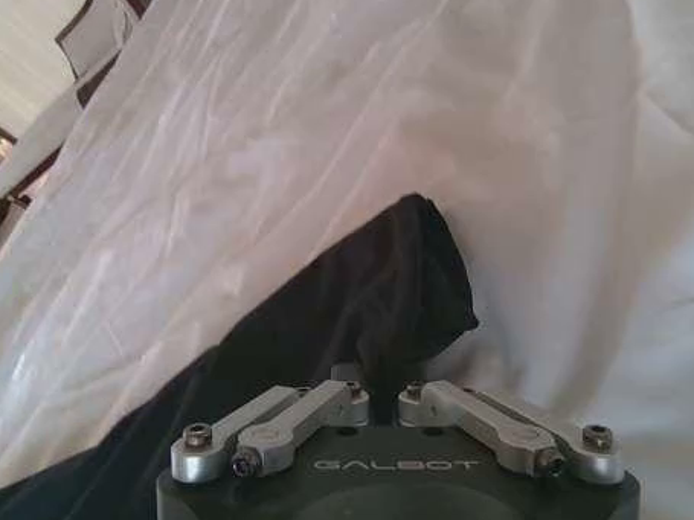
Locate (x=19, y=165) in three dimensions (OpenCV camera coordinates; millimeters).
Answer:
(-1970, -569, 3553)

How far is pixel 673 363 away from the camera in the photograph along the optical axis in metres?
0.21

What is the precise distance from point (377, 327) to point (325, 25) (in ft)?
1.30

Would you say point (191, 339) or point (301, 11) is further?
point (301, 11)

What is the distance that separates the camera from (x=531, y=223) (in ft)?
0.91

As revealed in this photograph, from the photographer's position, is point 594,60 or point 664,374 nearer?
point 664,374

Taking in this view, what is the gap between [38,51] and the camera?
3780mm

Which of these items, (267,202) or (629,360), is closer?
(629,360)

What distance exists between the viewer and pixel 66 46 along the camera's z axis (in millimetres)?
3661

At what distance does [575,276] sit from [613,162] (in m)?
0.06

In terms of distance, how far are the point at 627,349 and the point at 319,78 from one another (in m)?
0.36

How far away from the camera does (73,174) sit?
0.86m

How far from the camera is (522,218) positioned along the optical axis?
0.930ft

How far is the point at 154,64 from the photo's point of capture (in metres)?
1.03

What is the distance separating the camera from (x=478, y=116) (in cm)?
34.2

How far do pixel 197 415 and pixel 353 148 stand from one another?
201mm

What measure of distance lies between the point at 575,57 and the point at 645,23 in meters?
0.04

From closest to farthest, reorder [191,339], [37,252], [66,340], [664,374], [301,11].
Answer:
[664,374]
[191,339]
[66,340]
[301,11]
[37,252]

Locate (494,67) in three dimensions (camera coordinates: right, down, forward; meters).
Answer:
(0.090, -0.117, 0.358)

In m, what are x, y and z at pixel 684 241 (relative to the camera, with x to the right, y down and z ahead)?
(0.129, -0.007, 0.227)

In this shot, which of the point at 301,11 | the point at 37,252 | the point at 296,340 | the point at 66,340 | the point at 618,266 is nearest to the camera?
the point at 618,266

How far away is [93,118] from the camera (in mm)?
1033

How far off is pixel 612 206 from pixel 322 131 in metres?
0.24
